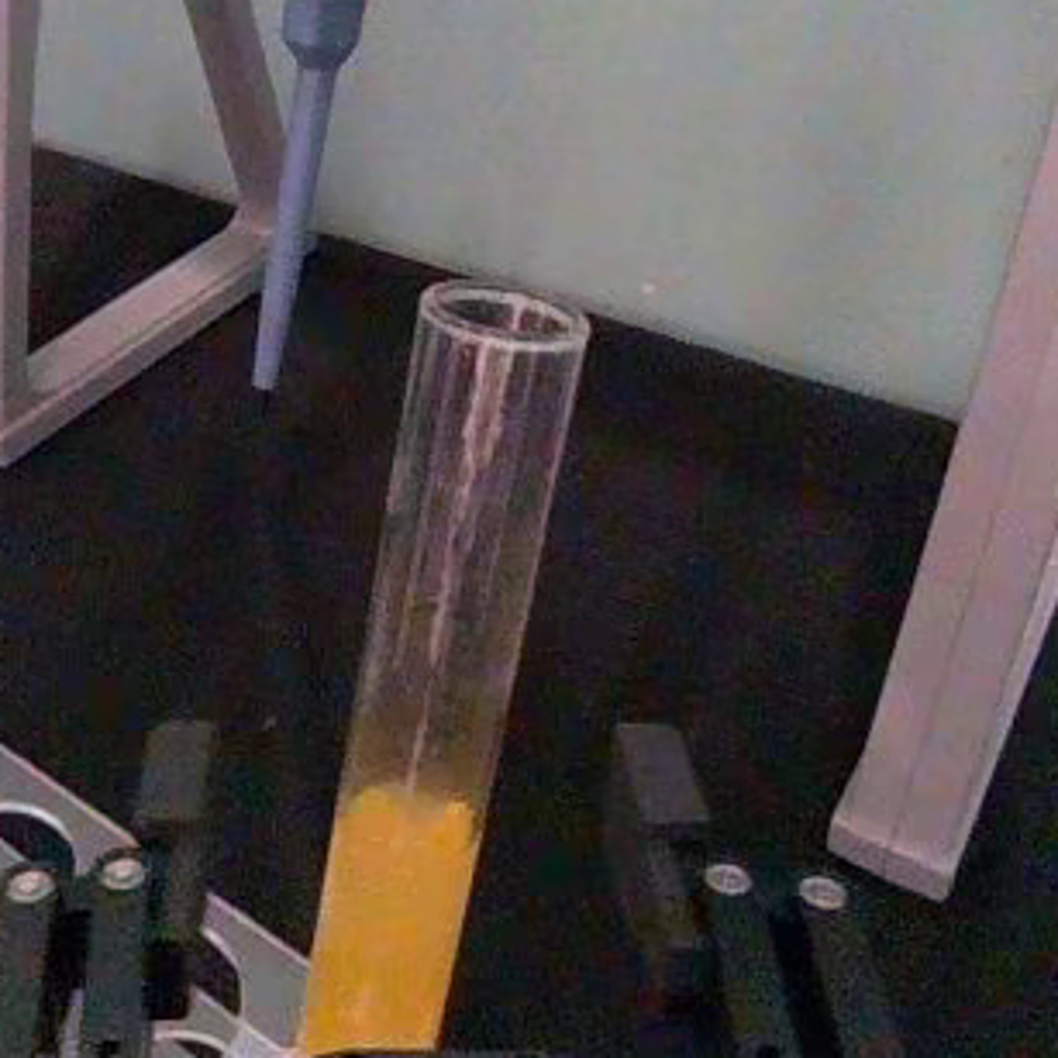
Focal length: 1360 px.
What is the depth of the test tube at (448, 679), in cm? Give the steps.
True span ≈ 1.6 cm
Edge pixels: (364, 663), (507, 690)
Apparent span = √((507 - 364)² + (690 - 663)²) = 146 px
Distance from the camera = focal length · true span / apparent span = 1360 · 1.6 / 146 = 14.9 cm
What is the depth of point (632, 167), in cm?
45.5
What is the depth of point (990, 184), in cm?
38.9
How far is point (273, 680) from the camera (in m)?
0.345
